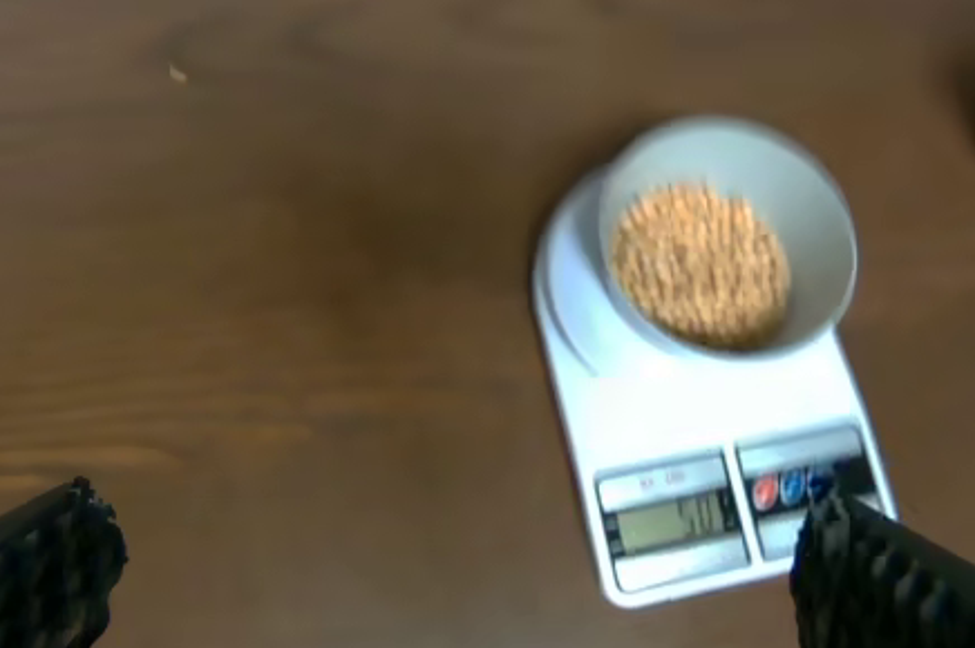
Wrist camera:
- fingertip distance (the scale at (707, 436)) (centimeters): 30.0
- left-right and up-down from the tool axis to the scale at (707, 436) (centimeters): right 12.3, then down 15.9
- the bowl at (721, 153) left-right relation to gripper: right
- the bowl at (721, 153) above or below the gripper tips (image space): above
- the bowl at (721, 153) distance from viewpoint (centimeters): 36.4
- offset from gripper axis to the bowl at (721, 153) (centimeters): right 13.0, then down 3.0
